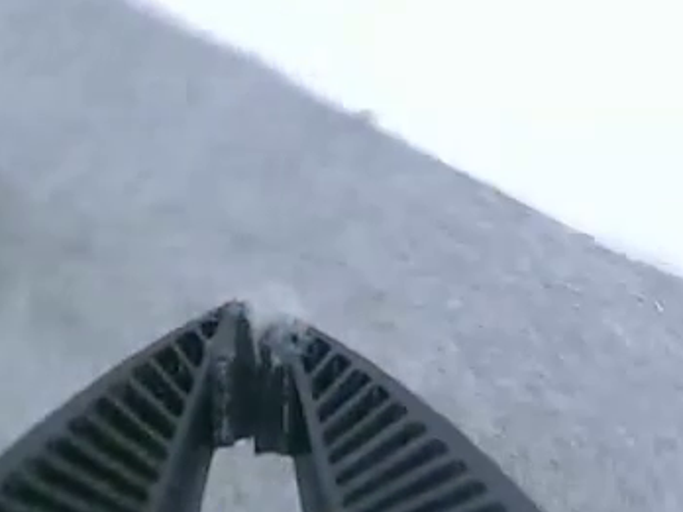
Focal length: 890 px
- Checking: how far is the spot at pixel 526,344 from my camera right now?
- The depth is 49.4 cm.
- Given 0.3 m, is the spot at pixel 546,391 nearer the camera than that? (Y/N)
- N.
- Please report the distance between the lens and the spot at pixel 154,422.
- 10.8 cm, roughly.
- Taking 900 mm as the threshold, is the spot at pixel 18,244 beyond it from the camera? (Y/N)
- N.
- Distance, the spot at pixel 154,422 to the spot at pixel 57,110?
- I get 34.5 cm.
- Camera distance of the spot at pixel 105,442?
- Around 10.1 cm.
